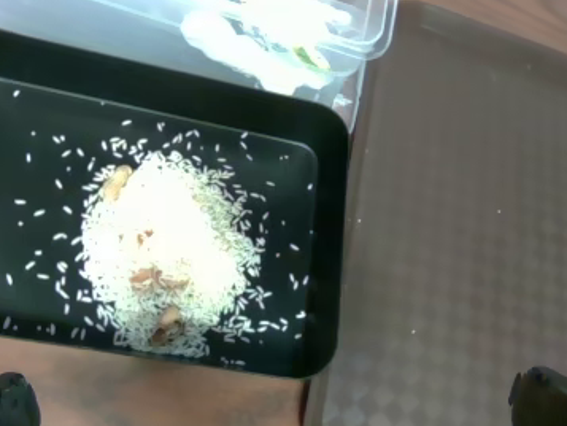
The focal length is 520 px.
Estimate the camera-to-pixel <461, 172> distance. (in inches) About 16.5 inches from the camera.
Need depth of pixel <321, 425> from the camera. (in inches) That's 12.5 inches.
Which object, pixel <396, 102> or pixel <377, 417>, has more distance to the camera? It would be pixel <396, 102>.
